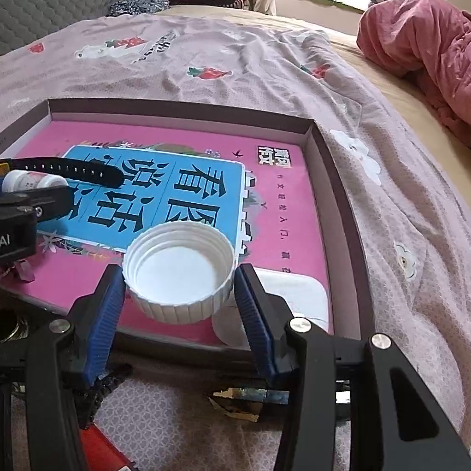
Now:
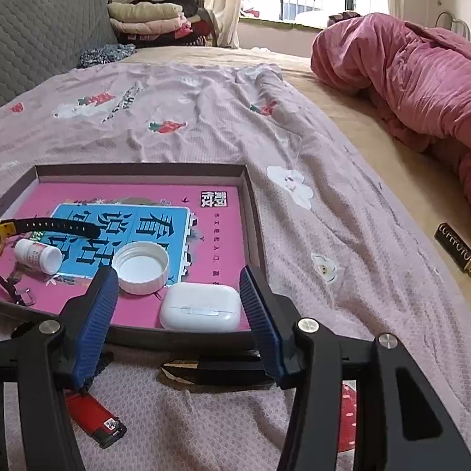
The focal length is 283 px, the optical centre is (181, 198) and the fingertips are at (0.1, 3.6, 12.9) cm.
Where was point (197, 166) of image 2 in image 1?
[252, 113]
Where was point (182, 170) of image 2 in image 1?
[233, 117]
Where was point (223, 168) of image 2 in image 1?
[285, 121]
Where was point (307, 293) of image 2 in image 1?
[393, 292]
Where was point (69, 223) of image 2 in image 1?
[83, 165]
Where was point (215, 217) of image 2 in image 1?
[278, 179]
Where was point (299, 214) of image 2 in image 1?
[373, 189]
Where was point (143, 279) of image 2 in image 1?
[185, 258]
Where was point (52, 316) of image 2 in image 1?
[60, 313]
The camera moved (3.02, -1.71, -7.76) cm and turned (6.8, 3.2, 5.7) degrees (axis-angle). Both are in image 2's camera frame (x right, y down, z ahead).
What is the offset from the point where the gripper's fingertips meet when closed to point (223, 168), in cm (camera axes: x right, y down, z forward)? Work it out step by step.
Same point in image 1: (285, 121)
Lens distortion: too large to triangulate
Depth by eye ≈ 35.4 cm
Right of the camera ≈ 5.4 cm
Down from the camera ≈ -3.7 cm
From the fingertips = (right, down, depth) - fingertips = (5.4, -3.7, 35.4) - (0.1, 3.6, 12.9) = (5.3, -7.3, 22.5) cm
Is that point where the fingertips would close? no
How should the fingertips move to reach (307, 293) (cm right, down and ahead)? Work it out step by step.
Same point in image 1: (393, 292)
Lens distortion: too large to triangulate
Depth by eye ≈ 21.6 cm
Right of the camera ≈ 10.8 cm
Down from the camera ≈ 8.1 cm
From the fingertips = (right, down, depth) - fingertips = (10.8, 8.1, 21.6) - (0.1, 3.6, 12.9) = (10.7, 4.5, 8.7) cm
Is that point where the fingertips would close? no
